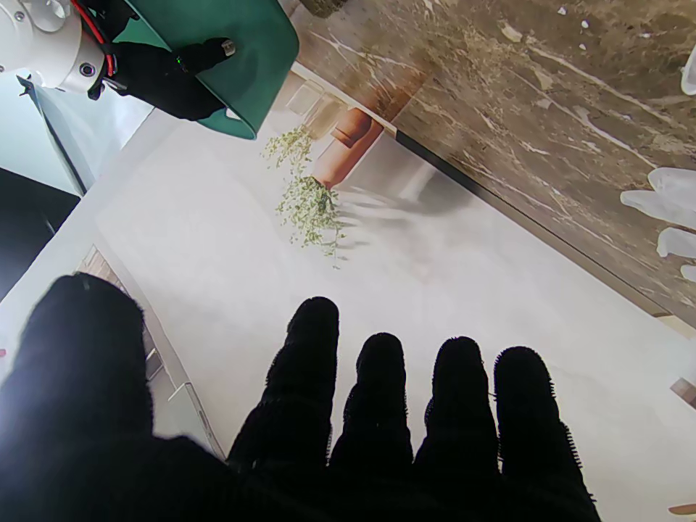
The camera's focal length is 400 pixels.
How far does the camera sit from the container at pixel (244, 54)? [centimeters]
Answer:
Roughly 45.4 cm.
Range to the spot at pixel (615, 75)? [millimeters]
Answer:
Roughly 197 mm.
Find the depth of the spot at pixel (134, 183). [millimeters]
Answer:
Roughly 1052 mm.
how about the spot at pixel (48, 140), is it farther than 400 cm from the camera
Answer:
No.
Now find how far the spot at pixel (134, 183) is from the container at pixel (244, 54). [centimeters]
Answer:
Roughly 74.9 cm.
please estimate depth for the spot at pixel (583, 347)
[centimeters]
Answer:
Roughly 51.9 cm.
